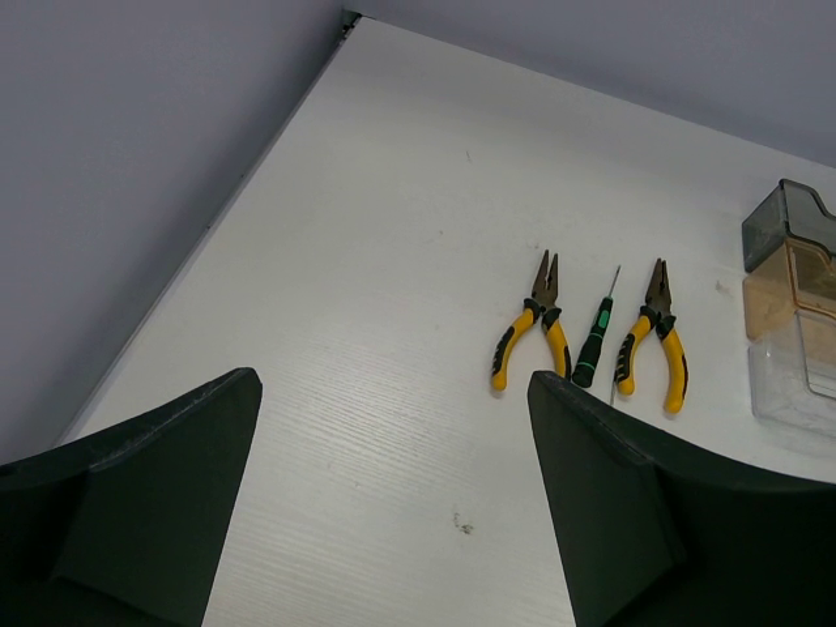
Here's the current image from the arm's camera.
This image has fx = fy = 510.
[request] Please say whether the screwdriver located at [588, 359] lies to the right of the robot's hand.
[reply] Yes
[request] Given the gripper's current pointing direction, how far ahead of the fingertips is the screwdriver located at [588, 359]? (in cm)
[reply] Roughly 17.0 centimeters
